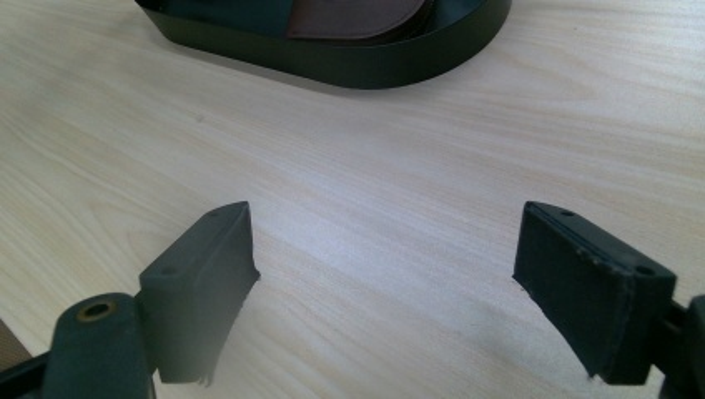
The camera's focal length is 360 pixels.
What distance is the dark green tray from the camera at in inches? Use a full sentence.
Relative to the camera, the dark green tray sits at a depth of 8.5 inches.

